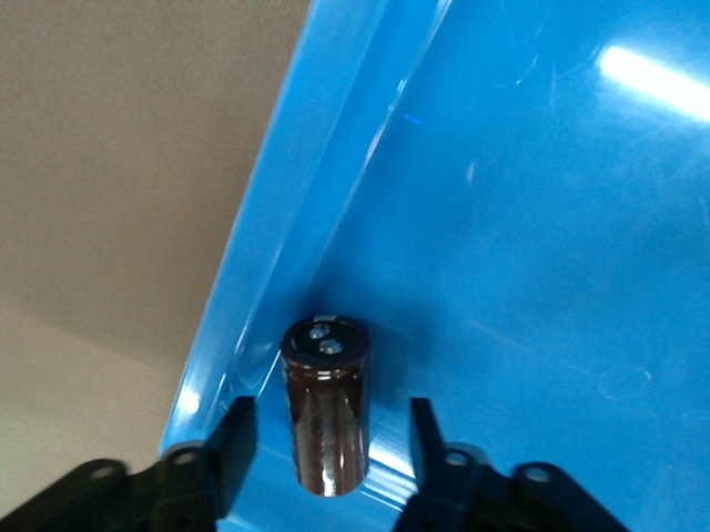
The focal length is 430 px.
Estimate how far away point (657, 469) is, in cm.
16.1
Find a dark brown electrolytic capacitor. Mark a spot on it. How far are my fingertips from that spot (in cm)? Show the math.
Where the fingertips would meet: pixel (331, 433), depth ≈ 16.4 cm
Dark brown electrolytic capacitor: pixel (327, 416), depth ≈ 12.9 cm
Ahead = object depth - fingertip depth = 12.9 - 16.4 = -3.5 cm
Right of the fingertips ≈ 0.1 cm
Down from the fingertips ≈ -1.8 cm
Total distance = sqrt(ahead^2 + right^2 + down^2) = sqrt((-3.5)^2 + 0.1^2 + (-1.8)^2) = 3.9 cm
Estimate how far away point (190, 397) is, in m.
0.140
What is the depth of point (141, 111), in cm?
13.4
